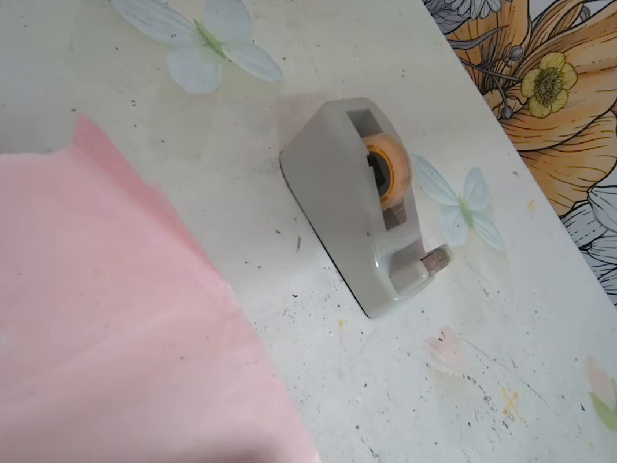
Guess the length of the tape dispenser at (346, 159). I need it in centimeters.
Estimated 11.1 cm.
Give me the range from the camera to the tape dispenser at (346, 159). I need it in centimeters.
Close to 21.6 cm.
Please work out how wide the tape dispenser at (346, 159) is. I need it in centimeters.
I'd say 6.4 cm.
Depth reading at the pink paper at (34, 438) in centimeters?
It's roughly 7.5 cm from the lens.
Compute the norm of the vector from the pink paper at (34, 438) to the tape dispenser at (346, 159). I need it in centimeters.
I'd say 18.5 cm.
